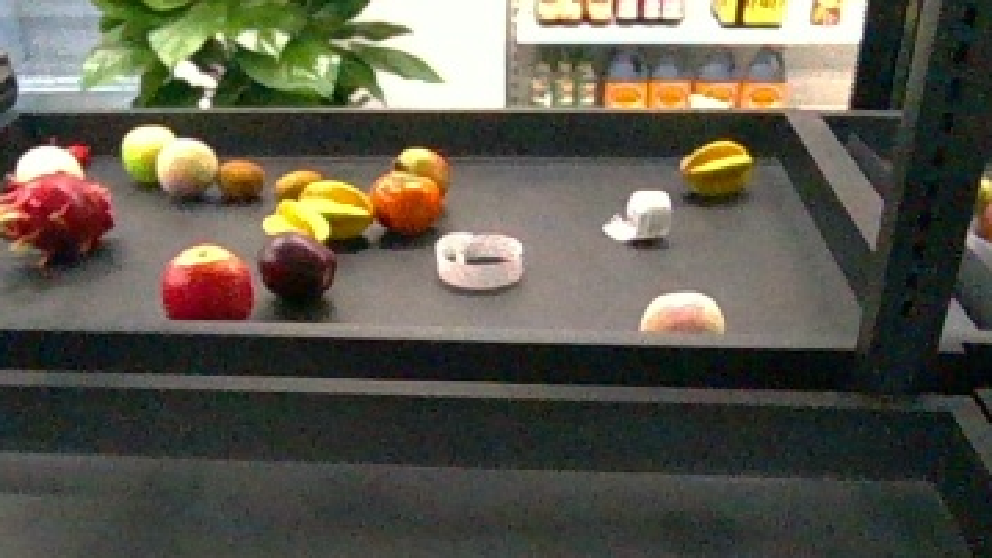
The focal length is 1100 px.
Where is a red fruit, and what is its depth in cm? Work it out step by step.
Position in the image: (56, 214)
Edges: (35, 181), (53, 259)
Size in the image = √((53 - 35)² + (259 - 181)²) = 80 px
True size ≈ 9.6 cm
Distance = focal length · true size / size in the image = 1100 · 9.6 / 80 = 132.0 cm
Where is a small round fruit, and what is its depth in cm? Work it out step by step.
Position in the image: (294, 266)
Edges: (261, 249), (330, 284)
Size in the image = √((330 - 261)² + (284 - 249)²) = 77 px
True size ≈ 8.3 cm
Distance = focal length · true size / size in the image = 1100 · 8.3 / 77 = 118.6 cm
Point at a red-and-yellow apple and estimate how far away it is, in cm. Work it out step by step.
Position in the image: (208, 283)
Edges: (161, 281), (252, 281)
Size in the image = 252 - 161 = 91 px
True size ≈ 9.0 cm
Distance = focal length · true size / size in the image = 1100 · 9.0 / 91 = 108.8 cm
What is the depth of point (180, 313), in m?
1.107
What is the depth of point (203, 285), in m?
1.100
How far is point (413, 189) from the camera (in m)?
1.331
